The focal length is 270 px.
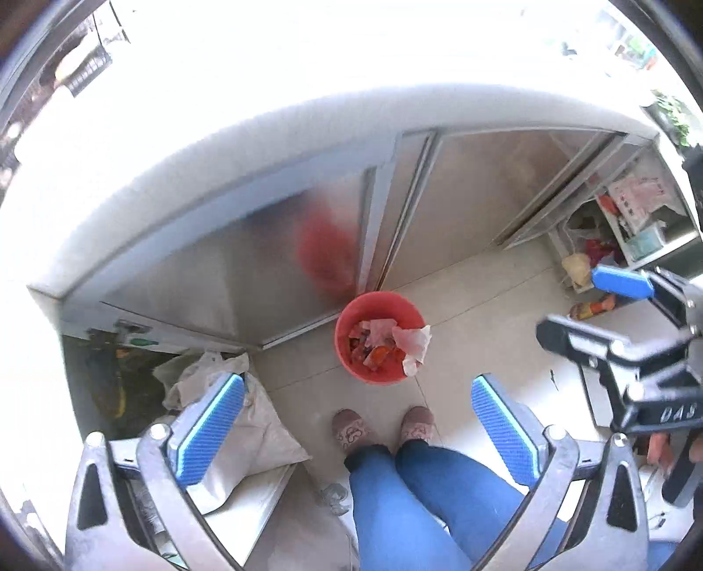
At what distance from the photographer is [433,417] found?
2.560ft

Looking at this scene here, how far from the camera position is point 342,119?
0.124 meters

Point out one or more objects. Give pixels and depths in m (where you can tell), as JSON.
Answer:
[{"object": "white tissue", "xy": [413, 345], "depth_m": 0.634}, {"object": "red trash bin", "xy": [352, 347]}]

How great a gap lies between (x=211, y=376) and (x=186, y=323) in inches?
10.16

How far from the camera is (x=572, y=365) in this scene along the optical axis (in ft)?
2.762

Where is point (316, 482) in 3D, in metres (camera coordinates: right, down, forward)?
(-0.131, 0.625, 0.721)

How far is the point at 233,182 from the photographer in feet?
0.448

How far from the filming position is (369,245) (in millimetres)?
364

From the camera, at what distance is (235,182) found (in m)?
0.138

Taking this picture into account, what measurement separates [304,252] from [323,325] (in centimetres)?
56.7

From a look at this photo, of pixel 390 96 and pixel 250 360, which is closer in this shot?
pixel 390 96

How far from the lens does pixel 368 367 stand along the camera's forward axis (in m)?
0.796

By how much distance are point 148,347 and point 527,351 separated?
1139 millimetres

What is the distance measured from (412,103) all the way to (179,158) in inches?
5.28

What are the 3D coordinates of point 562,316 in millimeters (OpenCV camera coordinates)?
(886, 90, 890)

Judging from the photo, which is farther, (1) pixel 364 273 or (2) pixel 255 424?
(2) pixel 255 424

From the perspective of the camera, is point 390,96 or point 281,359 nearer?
point 390,96

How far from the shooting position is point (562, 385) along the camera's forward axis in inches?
32.18
